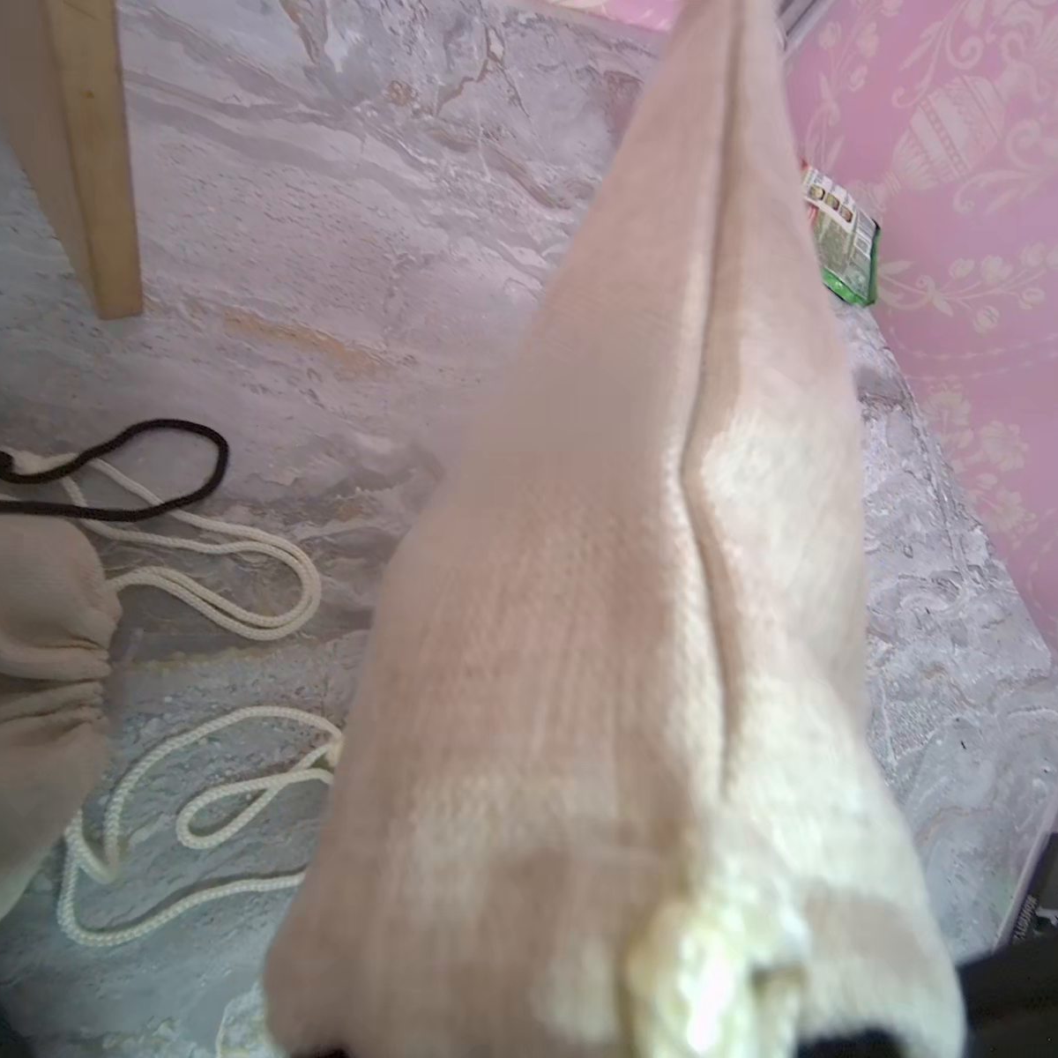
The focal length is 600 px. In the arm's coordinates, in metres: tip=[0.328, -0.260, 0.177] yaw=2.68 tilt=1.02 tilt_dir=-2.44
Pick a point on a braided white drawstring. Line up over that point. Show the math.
Braided white drawstring: pixel (258, 626)
Going straight down, the gripper lands at: (356, 833)
Error right in the image ≈ -0.046 m
Error up in the image ≈ 0.066 m
Image right, in the arm's axes = (cos(yaw), sin(yaw)) = (cos(2.68), sin(2.68)) = (-0.895, 0.445)
Image up, in the arm's axes = (-sin(yaw), cos(yaw)) = (-0.445, -0.895)
Move = error right * image right + error up * image up = -0.046 * (-0.895, 0.445) + 0.066 * (-0.445, -0.895) = (0.012, -0.080) m
New position = tip + move = (0.328, -0.260) + (0.012, -0.080) = (0.340, -0.340) m
Length of the move = sqrt(0.012^2 + (-0.080)^2) = 0.081 m
Already lined up (within 0.02 m)? 0.081 >= 0.02, so no
